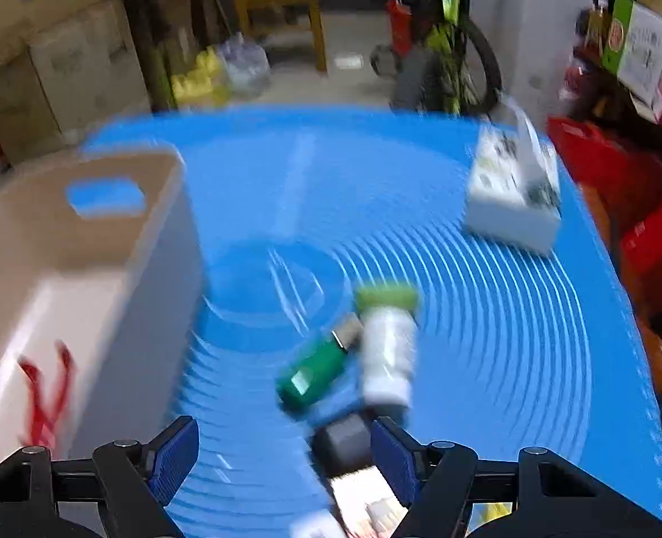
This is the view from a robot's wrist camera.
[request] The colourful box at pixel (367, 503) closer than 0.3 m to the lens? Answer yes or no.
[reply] yes
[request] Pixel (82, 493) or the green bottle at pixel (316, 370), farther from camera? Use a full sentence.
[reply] Between pixel (82, 493) and the green bottle at pixel (316, 370), the greater distance from the camera belongs to the green bottle at pixel (316, 370).
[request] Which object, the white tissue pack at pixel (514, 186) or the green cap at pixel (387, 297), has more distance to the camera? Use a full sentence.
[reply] Between the white tissue pack at pixel (514, 186) and the green cap at pixel (387, 297), the more distant from the lens is the white tissue pack.
